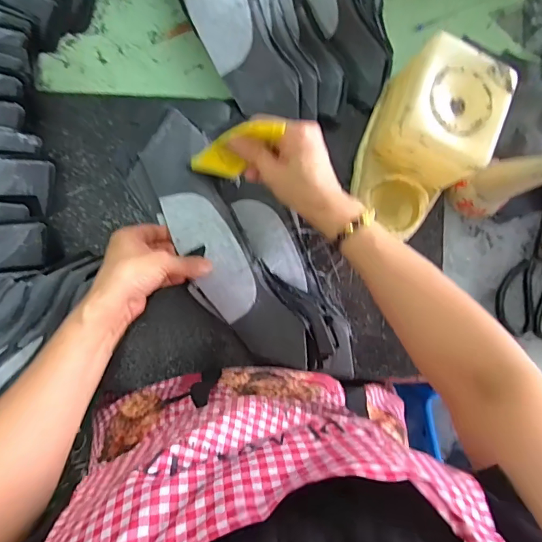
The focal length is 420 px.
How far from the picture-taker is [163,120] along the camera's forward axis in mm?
457

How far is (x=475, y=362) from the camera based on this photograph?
309mm

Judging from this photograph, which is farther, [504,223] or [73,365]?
[504,223]

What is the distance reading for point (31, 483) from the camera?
0.298 meters

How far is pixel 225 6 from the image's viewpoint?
0.410 meters

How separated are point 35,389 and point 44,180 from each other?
24.2 cm

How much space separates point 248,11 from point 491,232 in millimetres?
385

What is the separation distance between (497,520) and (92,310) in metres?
0.303

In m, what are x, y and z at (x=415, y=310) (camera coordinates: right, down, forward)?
(0.117, 0.032, 0.342)

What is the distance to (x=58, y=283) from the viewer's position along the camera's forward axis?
0.436 metres

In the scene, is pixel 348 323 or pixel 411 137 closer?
pixel 411 137

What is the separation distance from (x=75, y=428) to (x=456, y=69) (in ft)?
1.568

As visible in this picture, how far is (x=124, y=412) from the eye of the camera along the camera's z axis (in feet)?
1.422

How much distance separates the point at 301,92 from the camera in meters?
0.468

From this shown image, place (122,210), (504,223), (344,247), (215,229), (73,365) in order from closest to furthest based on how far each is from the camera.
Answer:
(73,365)
(344,247)
(215,229)
(122,210)
(504,223)

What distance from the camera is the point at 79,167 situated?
1.548 feet

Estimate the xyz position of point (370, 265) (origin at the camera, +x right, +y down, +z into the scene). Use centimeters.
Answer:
(8.6, -0.4, 36.2)

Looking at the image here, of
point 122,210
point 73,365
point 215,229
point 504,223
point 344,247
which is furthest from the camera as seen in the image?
point 504,223

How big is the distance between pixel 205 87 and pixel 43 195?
23.0 cm

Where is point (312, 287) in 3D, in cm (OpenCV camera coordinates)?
(4.8, 1.9, 48.7)

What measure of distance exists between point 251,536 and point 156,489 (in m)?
0.053

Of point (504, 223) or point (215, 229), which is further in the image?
point (504, 223)

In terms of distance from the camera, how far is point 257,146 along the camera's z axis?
1.250 ft
